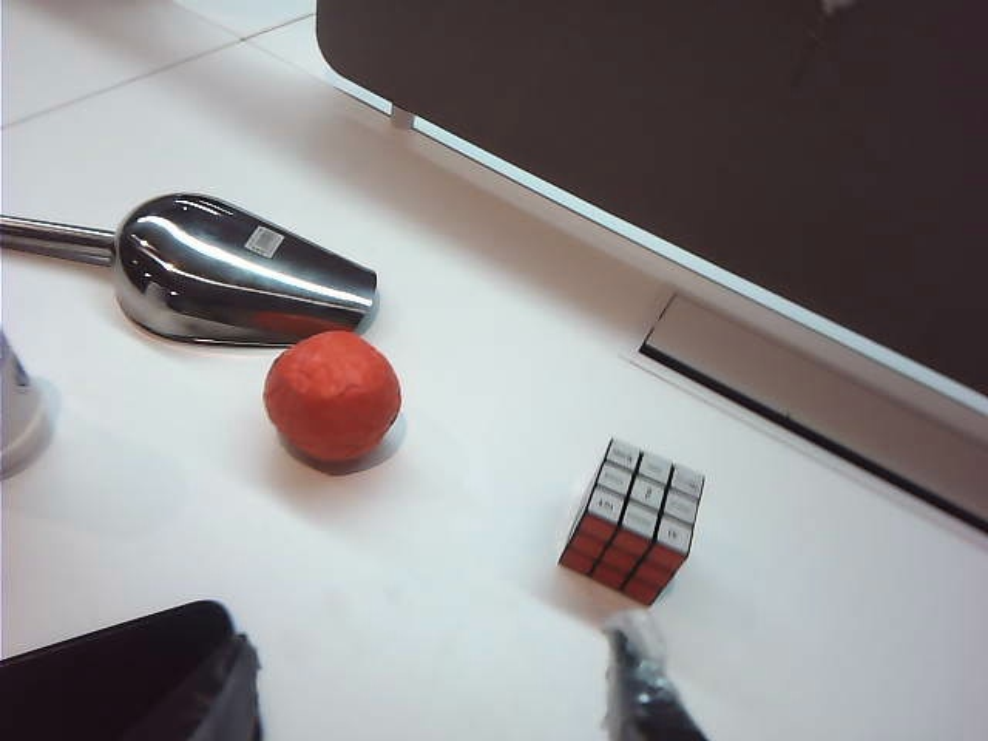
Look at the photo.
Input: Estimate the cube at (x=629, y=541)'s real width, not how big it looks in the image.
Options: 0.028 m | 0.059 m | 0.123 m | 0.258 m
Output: 0.059 m
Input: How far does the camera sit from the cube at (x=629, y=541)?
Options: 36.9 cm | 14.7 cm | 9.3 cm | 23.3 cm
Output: 36.9 cm
